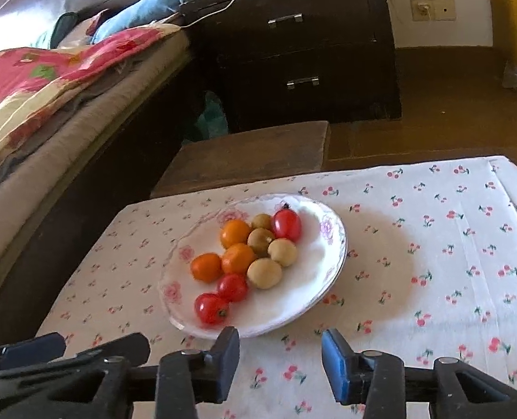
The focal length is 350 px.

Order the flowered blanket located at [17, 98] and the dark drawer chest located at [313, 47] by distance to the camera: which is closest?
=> flowered blanket
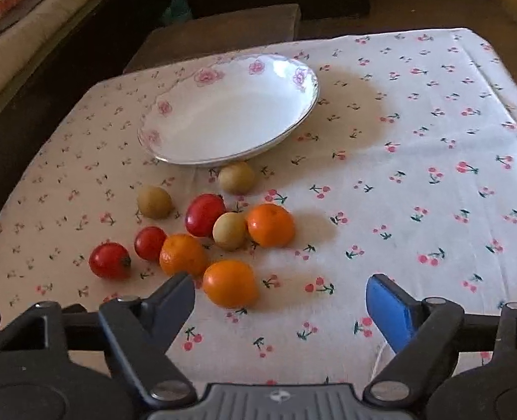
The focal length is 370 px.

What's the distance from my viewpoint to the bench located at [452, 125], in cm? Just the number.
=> 30.9
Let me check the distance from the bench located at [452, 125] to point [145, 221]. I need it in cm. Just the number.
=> 29.6
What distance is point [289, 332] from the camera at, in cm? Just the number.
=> 23.4
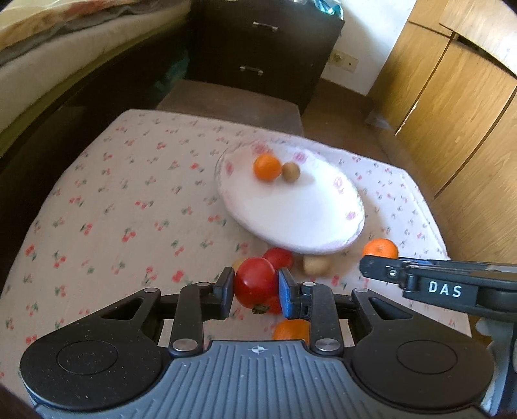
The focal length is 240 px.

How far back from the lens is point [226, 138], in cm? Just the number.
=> 36.1
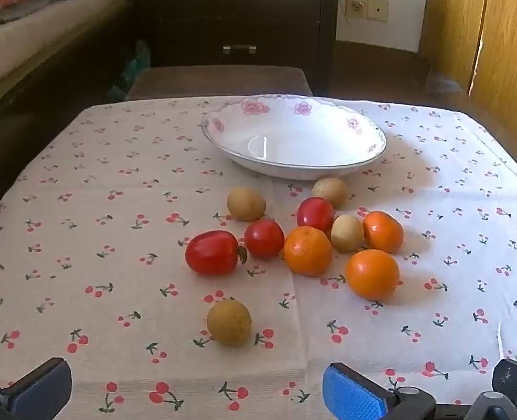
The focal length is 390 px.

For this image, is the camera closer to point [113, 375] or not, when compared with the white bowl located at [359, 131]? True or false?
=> true
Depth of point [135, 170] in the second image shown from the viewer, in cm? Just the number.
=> 37.4
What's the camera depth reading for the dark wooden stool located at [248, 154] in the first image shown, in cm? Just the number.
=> 54.9
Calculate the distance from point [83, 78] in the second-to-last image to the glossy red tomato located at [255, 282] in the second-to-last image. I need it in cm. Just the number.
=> 40.4
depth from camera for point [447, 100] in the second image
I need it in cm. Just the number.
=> 33.3
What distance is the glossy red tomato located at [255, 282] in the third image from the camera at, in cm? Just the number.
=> 14.1
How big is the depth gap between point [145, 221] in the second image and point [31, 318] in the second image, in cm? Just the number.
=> 25.0
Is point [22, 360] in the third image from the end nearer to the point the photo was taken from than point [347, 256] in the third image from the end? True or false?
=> true
